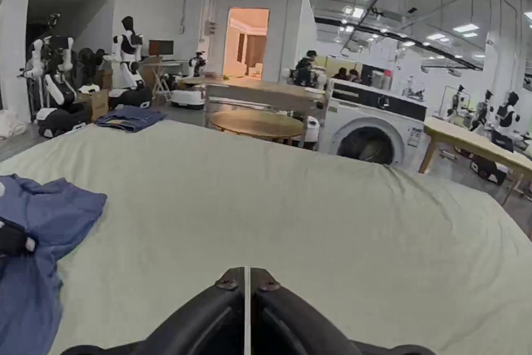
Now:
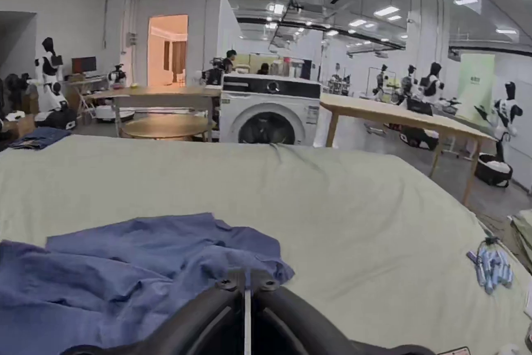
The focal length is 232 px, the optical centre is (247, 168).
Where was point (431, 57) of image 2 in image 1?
[508, 85]
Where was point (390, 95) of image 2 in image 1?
[463, 118]
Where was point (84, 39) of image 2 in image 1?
[162, 23]
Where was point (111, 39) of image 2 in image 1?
[190, 26]
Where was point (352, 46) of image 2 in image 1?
[426, 60]
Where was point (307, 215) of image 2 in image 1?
[444, 254]
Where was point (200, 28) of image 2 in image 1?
[281, 25]
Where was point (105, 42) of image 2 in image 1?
[183, 27]
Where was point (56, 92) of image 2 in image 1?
[133, 71]
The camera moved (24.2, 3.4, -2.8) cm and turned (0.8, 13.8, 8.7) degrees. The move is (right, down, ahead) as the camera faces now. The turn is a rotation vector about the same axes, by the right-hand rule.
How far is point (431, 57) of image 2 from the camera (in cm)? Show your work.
In image 1: (508, 85)
Lens distortion: too large to triangulate
Depth ≈ 446.0 cm
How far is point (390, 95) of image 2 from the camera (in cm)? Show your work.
In image 1: (463, 118)
Lens distortion: too large to triangulate
Depth ≈ 549.4 cm
